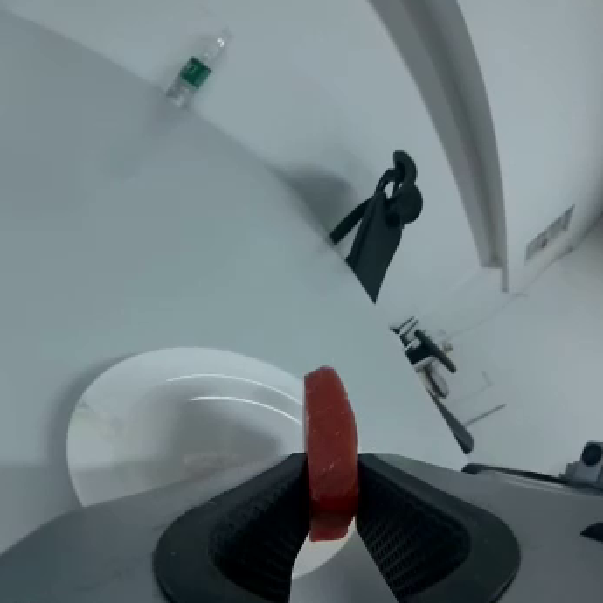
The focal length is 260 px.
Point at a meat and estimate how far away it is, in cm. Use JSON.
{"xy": [331, 451], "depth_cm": 9.1}
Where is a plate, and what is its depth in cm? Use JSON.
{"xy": [163, 423], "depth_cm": 9.5}
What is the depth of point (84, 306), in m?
0.099
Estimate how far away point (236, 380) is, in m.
0.135
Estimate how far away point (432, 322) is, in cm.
226.3
